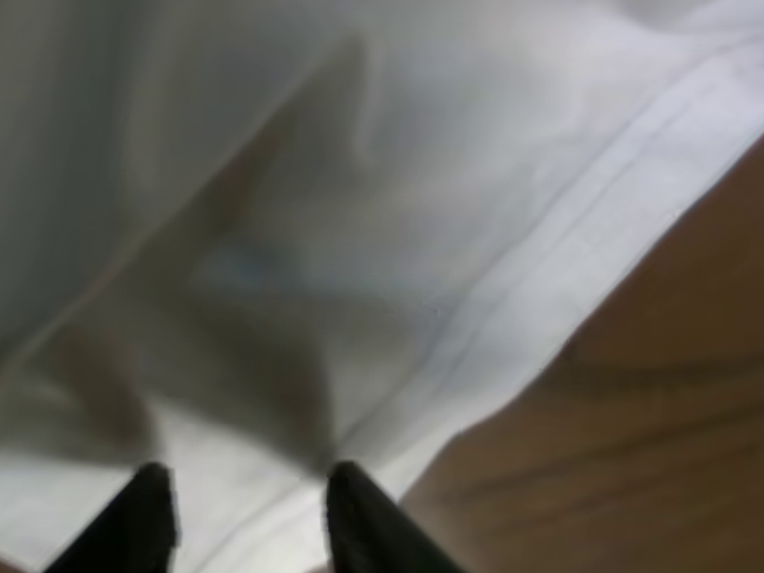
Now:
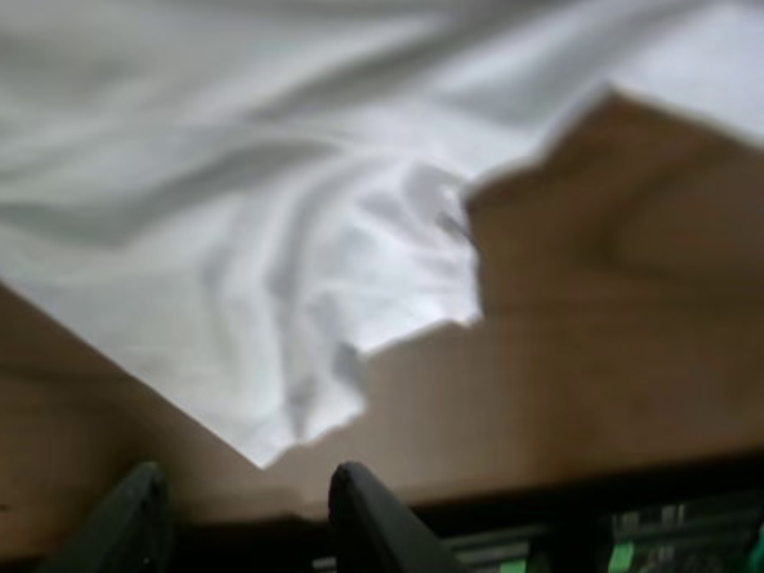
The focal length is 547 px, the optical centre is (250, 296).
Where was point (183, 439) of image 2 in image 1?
out of view
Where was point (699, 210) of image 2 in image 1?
[747, 232]
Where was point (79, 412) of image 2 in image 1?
out of view
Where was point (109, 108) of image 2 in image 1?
out of view
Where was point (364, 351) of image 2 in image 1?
out of view
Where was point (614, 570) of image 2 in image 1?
out of view
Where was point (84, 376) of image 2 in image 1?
out of view
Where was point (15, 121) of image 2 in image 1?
out of view
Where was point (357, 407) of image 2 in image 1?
out of view
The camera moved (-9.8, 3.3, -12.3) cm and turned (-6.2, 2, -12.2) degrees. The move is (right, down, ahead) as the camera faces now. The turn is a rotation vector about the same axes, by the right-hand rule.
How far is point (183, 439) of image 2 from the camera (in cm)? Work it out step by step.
In image 1: out of view, so can't triangulate
Depth by eye ≈ 27.6 cm
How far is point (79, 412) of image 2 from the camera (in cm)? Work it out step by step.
In image 1: out of view, so can't triangulate
Depth by eye ≈ 26.3 cm
